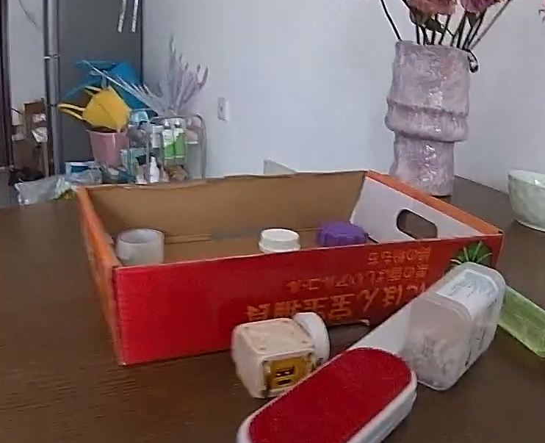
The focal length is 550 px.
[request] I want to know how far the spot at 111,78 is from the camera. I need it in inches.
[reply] 103 inches
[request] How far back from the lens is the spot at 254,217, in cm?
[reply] 60 centimetres
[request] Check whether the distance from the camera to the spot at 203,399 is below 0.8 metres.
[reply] yes
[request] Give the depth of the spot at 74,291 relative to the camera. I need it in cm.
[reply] 45 centimetres
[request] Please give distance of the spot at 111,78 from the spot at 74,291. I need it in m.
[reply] 2.38 metres
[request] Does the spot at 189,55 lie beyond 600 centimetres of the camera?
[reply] no
